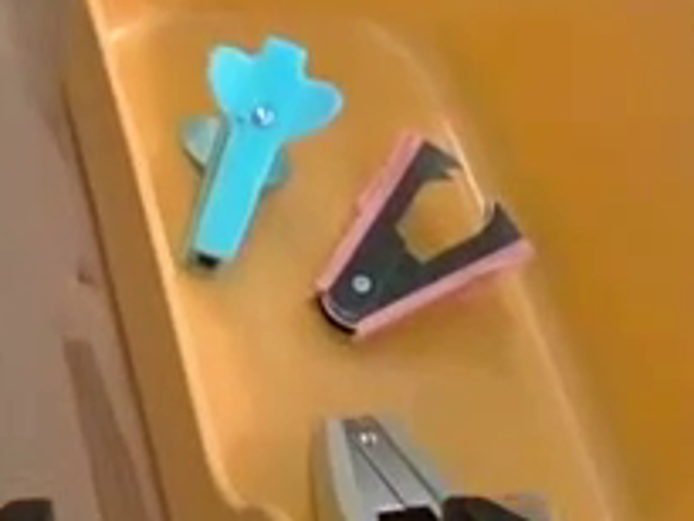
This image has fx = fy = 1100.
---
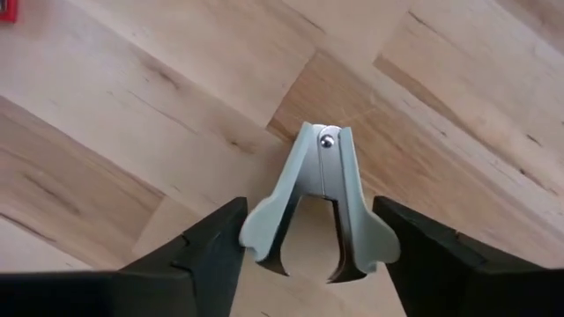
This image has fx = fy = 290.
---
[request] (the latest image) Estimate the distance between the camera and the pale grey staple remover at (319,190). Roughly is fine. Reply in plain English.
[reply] 95 mm, roughly.
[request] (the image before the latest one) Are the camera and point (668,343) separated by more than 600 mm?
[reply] Nope
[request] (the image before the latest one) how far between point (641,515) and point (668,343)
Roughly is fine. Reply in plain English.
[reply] Estimated: 42 mm.
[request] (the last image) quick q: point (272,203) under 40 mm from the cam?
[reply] Nope
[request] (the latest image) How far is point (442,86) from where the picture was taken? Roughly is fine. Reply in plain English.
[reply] Estimated at 113 mm.
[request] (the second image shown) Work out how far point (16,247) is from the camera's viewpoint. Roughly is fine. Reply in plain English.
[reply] It's about 114 mm away.
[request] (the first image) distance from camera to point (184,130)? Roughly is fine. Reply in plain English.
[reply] I'd say 288 mm.
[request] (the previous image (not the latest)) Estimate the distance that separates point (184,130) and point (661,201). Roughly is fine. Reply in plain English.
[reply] Estimated: 119 mm.
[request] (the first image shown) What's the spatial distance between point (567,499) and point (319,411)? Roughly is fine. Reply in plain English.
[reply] 65 mm
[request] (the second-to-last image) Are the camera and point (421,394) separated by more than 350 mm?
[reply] Nope
